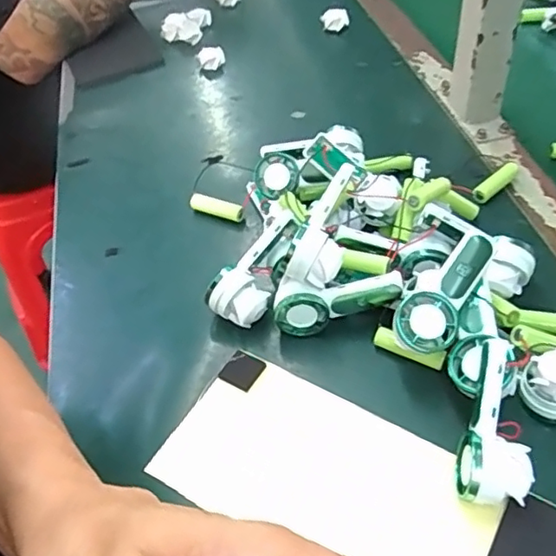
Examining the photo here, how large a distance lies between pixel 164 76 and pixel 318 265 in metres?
0.478

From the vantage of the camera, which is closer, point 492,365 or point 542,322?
point 492,365

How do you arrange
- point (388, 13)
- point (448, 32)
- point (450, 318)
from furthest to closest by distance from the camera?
1. point (448, 32)
2. point (388, 13)
3. point (450, 318)

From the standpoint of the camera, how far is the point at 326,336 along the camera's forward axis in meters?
0.459

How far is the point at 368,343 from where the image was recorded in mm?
447

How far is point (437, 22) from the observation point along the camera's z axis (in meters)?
1.049

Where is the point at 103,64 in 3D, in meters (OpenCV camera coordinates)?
(-0.243, -0.297, 0.830)

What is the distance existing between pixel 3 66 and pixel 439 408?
2.373ft

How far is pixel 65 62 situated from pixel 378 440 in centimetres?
68.7

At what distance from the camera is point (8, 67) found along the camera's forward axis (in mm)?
804

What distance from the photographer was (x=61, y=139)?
0.685 m

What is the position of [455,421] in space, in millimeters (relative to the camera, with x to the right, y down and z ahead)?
(118, 96, 398)

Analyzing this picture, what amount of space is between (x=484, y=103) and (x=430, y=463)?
1.312 feet

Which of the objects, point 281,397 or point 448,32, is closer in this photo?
point 281,397

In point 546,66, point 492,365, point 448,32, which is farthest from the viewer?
point 448,32

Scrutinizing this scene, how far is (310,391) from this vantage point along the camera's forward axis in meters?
0.426

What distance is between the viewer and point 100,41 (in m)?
0.864

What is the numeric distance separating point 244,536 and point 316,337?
276 mm

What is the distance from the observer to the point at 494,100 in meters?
0.622

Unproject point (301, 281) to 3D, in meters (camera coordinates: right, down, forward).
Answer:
(0.017, 0.002, 0.436)

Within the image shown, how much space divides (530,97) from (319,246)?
0.507m

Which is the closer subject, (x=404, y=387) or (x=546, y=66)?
(x=404, y=387)

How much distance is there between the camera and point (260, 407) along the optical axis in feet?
1.401
